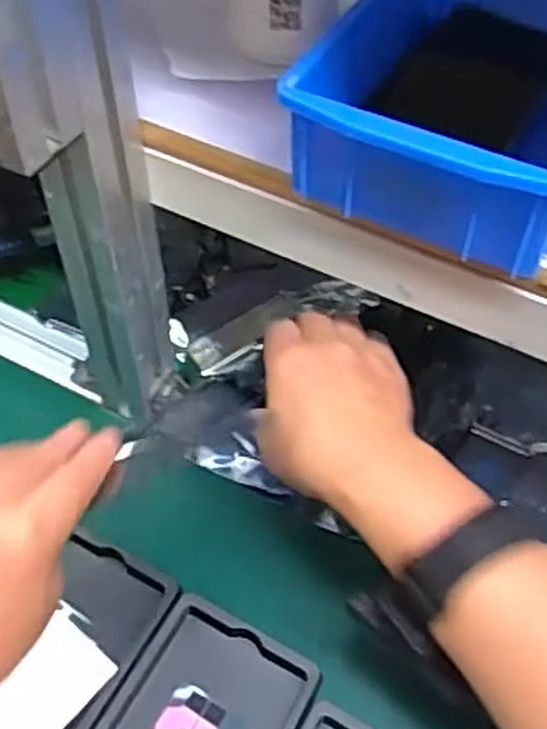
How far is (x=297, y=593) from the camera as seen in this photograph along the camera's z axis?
20.50 inches

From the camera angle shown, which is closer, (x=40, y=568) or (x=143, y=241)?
(x=40, y=568)

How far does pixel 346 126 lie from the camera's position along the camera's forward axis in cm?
33.4

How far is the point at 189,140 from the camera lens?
0.42 m

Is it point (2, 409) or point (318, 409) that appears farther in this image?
point (2, 409)

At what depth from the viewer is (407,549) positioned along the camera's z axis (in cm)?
38.5

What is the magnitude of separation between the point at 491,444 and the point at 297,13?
311 millimetres

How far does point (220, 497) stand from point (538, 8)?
354mm

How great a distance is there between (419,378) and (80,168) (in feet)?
0.92

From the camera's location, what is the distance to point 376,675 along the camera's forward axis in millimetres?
493

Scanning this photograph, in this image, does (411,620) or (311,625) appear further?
(311,625)

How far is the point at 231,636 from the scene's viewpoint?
490mm

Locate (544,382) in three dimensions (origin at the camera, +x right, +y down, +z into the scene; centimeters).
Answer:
(19.0, 1.2, 58.2)

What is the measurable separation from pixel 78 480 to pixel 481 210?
8.21 inches

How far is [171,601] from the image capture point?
50.0cm

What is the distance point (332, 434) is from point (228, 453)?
0.16 meters

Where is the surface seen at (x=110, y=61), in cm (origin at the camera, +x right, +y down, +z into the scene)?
(-7.6, -14.1, 37.9)

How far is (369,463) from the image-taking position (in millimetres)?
407

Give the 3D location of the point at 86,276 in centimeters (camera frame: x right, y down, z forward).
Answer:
(-10.7, -5.1, 47.5)

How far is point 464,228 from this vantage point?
0.35m

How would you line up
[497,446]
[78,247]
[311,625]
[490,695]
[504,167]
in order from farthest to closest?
[497,446], [311,625], [78,247], [490,695], [504,167]

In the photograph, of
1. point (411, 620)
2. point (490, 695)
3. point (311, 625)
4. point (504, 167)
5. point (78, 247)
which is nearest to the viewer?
point (504, 167)
